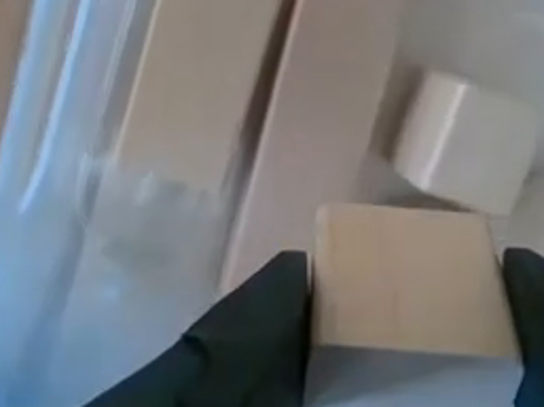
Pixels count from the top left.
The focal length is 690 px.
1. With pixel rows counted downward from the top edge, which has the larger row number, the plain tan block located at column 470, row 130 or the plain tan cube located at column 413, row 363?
the plain tan cube
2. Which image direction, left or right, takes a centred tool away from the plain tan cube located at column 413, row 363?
left
